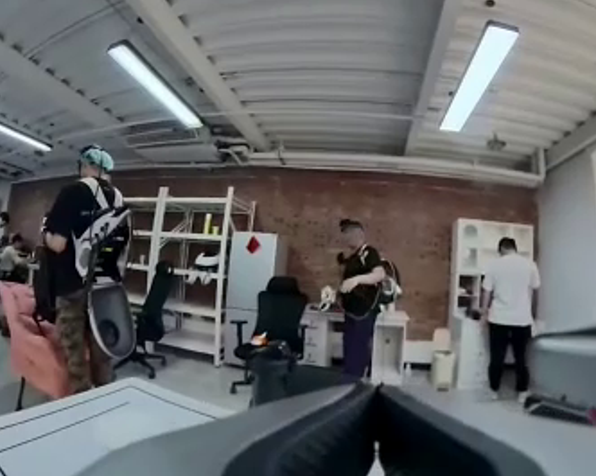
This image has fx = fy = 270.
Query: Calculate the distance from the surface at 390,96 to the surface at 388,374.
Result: ~288 cm
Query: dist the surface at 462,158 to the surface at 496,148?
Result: ~119 cm
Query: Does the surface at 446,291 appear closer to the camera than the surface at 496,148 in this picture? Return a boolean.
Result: False
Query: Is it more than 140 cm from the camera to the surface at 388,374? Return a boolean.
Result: True
